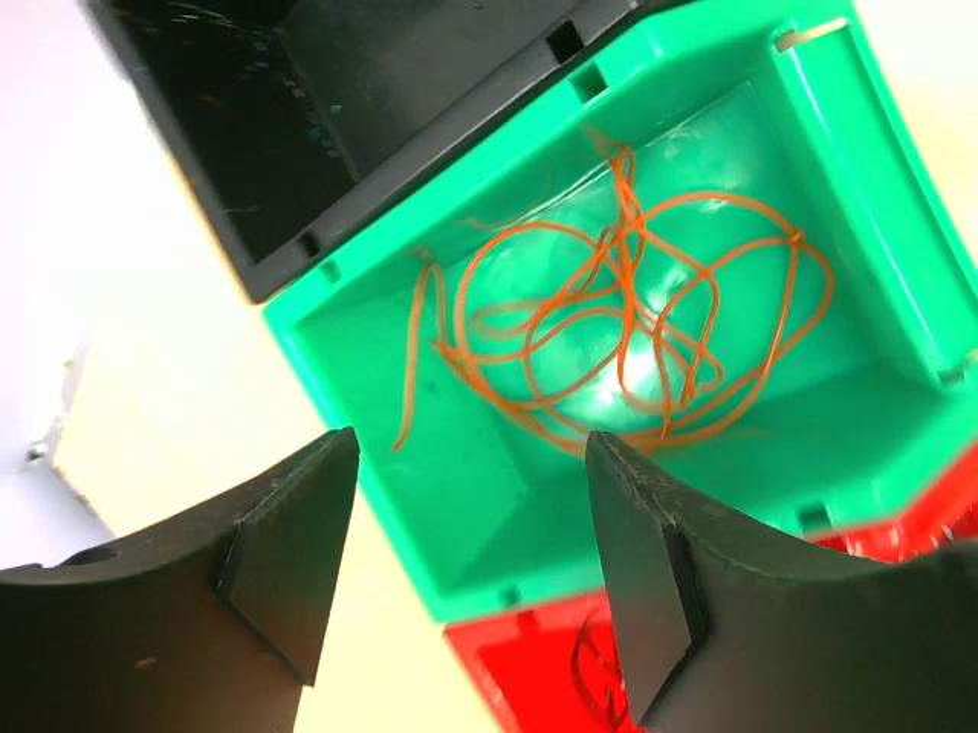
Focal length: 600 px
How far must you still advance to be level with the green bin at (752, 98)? Around 9.9 centimeters.
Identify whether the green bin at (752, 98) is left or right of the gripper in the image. Right.
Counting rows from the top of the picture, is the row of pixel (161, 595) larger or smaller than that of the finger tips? Larger.
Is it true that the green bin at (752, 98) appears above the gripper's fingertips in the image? Yes.
